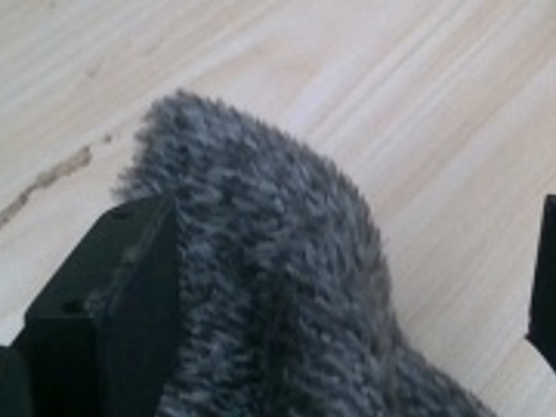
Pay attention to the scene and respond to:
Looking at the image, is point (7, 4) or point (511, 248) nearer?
point (511, 248)

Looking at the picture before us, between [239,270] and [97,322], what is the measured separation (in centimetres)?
3.7

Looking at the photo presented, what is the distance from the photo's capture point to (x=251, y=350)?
0.098 meters

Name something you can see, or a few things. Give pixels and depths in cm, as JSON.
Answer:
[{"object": "cloth", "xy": [294, 338], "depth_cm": 9.0}]

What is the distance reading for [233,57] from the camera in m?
0.207

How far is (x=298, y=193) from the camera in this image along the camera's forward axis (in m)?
0.107

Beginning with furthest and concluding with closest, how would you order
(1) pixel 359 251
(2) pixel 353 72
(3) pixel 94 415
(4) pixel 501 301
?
1. (2) pixel 353 72
2. (4) pixel 501 301
3. (1) pixel 359 251
4. (3) pixel 94 415

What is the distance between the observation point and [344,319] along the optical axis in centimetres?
9.2

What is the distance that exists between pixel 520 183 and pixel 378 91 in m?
0.049

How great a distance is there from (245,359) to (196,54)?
0.434 feet

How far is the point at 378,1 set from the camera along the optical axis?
0.216 metres

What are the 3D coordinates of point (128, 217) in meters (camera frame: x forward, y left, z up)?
(0.090, 0.020, -0.001)

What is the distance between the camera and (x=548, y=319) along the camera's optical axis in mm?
97

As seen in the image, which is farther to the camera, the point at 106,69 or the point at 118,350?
the point at 106,69

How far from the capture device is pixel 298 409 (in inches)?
3.30

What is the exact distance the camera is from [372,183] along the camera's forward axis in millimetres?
184

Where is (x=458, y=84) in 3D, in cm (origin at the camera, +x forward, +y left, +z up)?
(19.9, -5.4, 3.7)
